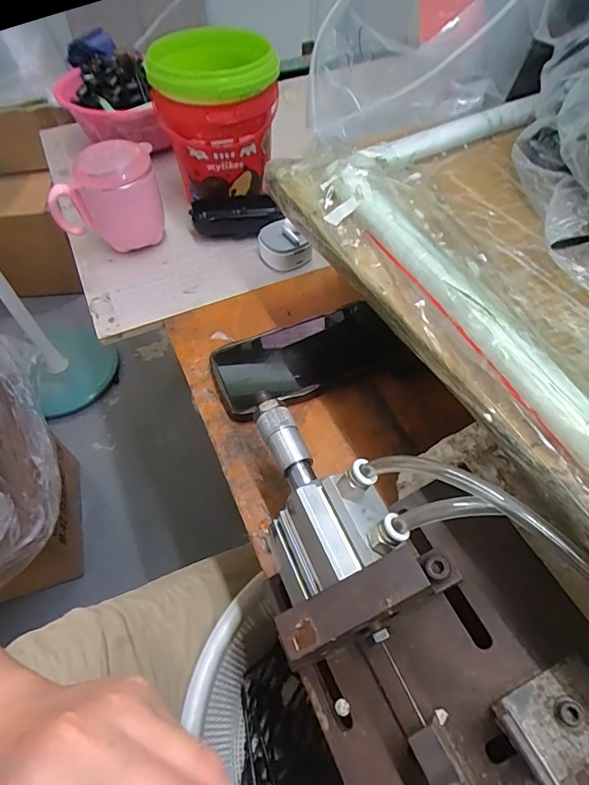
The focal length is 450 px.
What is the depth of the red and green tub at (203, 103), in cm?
51.4
